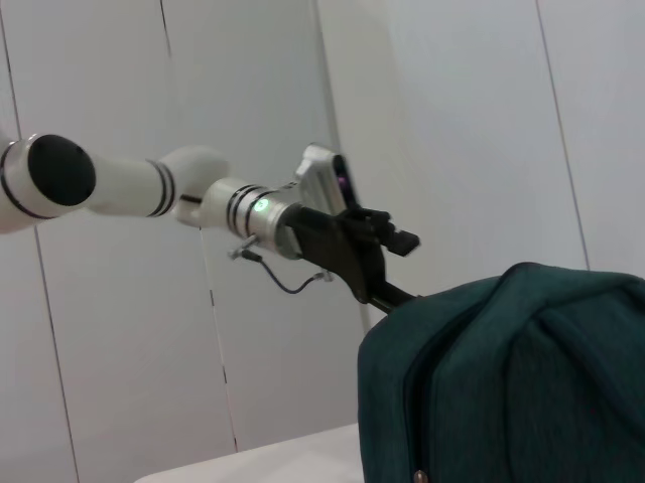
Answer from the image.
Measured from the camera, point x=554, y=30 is 0.729 m away.
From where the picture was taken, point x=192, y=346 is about 1.453 m away.
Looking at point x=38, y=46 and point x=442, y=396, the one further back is point x=38, y=46.
